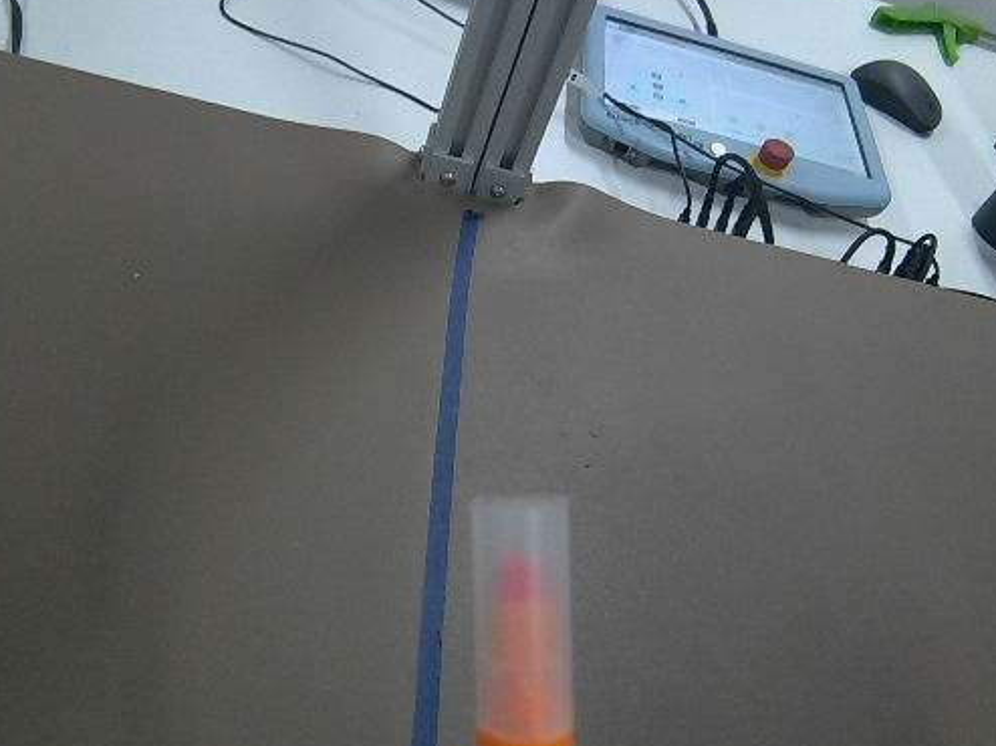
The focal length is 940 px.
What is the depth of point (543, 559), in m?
0.16
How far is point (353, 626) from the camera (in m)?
0.39
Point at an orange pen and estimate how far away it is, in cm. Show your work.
Pixel: (521, 531)
Opposite edges: (477, 653), (570, 651)
Size in pixels = sqrt((570 - 477)**2 + (653 - 651)**2) = 93 px
Physical size ~ 1.6 cm
Depth = focal length * physical size / size in pixels = 940 * 1.6 / 93 = 16.2 cm
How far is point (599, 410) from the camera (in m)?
0.50
